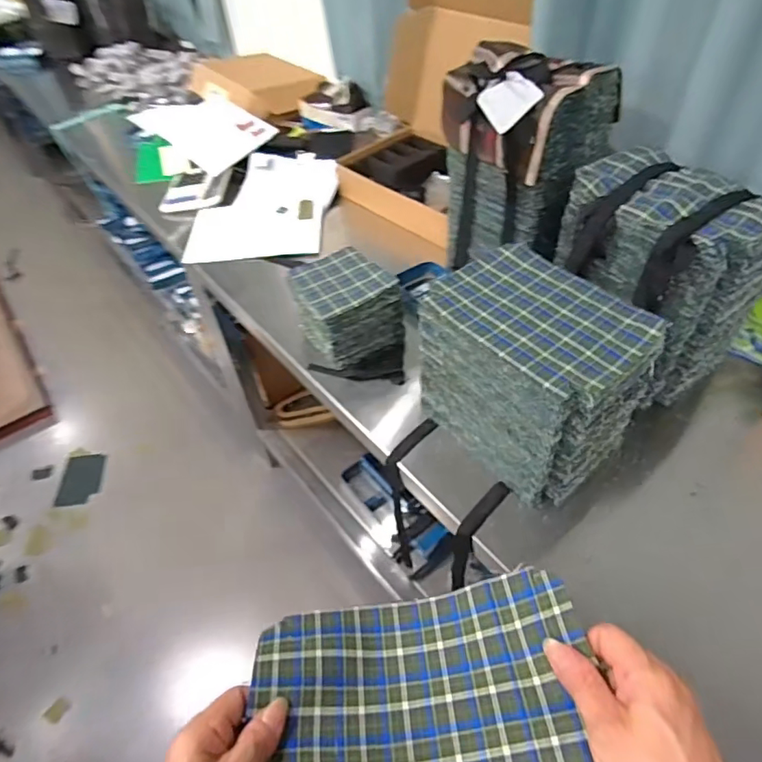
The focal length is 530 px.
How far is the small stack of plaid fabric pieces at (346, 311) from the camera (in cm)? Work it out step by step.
Edge pixels: (334, 251), (377, 362)
Actual span ≈ 20.7 cm
Span in pixels = √((377 − 334)² + (362 − 251)²) = 119 px
Depth = focal length × actual span / span in pixels = 530 × 20.7 / 119 = 92.2 cm
